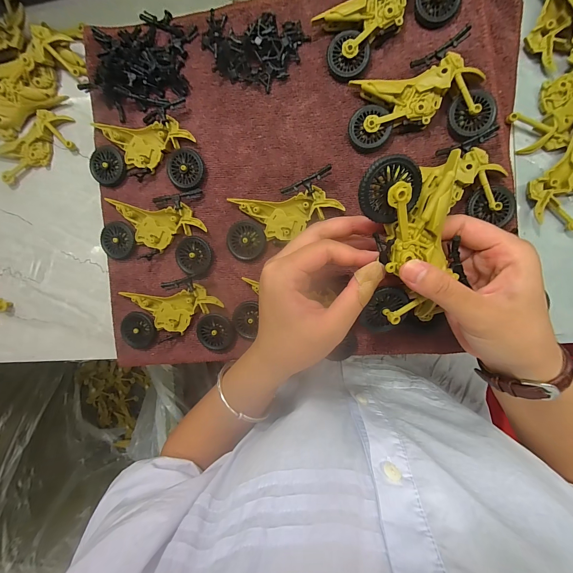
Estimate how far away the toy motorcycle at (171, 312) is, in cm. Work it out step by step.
Endpoints: (119, 292), (223, 308)
Actual span ≈ 10.6 cm
Apparent span = √((223 - 119)² + (308 - 292)²) = 105 px
Focal length ≈ 290 px
Distance from the camera = focal length · actual span / apparent span = 290 · 10.6 / 105 = 29.3 cm
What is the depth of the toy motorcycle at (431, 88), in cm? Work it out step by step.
Endpoints: (348, 123), (485, 79)
Actual span ≈ 12.3 cm
Apparent span = √((485 - 348)² + (123 - 79)²) = 144 px
Distance from the camera = focal length · actual span / apparent span = 290 · 12.3 / 144 = 24.8 cm
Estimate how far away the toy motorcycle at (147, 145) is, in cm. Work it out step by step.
Endpoints: (90, 166), (205, 166)
Actual span ≈ 11.3 cm
Apparent span = 205 - 90 = 115 px
Distance from the camera = focal length · actual span / apparent span = 290 · 11.3 / 115 = 28.5 cm
